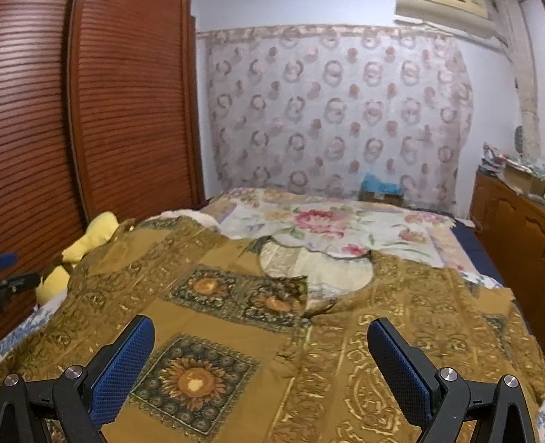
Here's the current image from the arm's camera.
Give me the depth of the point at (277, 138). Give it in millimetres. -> 2125 mm
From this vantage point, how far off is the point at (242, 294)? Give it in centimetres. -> 31.2 cm
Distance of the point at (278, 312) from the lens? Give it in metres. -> 0.279 m
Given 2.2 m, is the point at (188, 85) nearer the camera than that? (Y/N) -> Y
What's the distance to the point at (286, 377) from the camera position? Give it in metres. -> 0.201 m
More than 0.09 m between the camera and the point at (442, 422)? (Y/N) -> N
